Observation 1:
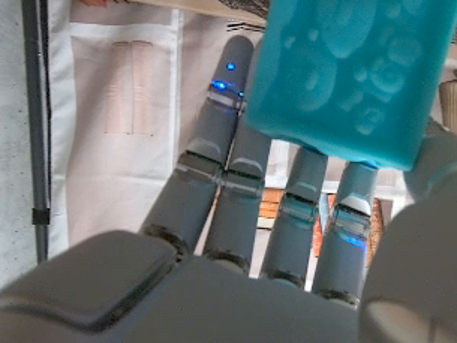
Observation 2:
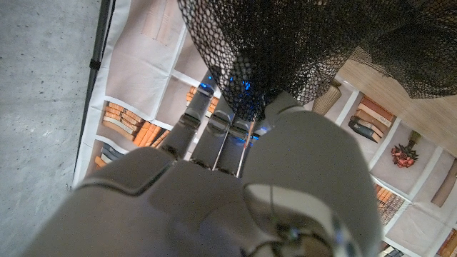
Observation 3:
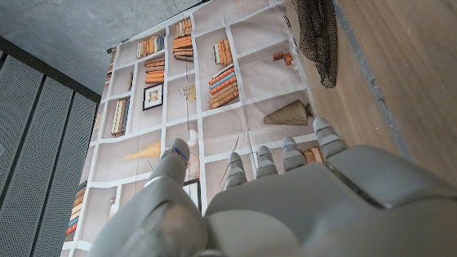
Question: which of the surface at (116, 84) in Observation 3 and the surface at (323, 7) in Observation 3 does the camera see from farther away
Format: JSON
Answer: {"answer": "surface at (116, 84) in Observation 3"}

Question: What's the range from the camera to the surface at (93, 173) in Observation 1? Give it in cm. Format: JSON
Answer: {"answer_cm": 60.1}

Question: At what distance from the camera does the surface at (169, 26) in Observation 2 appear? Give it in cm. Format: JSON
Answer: {"answer_cm": 44.3}

